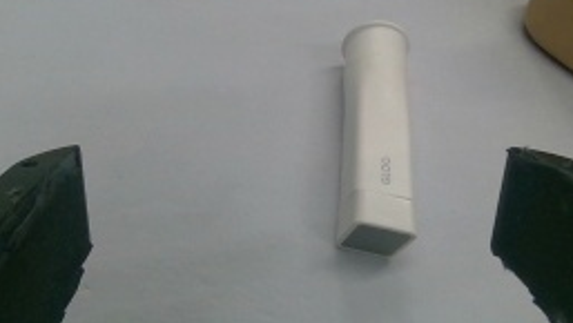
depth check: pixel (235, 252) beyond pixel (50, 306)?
yes
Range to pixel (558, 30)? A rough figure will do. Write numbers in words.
twenty-four centimetres
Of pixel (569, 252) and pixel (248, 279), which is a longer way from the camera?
pixel (248, 279)
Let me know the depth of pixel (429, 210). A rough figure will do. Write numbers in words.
eighteen centimetres
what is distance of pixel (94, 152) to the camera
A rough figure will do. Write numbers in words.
sixteen centimetres
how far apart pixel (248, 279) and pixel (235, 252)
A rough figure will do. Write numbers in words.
one centimetre
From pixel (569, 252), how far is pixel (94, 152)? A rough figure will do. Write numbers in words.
fourteen centimetres
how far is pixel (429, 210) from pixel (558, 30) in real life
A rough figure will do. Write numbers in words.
twelve centimetres
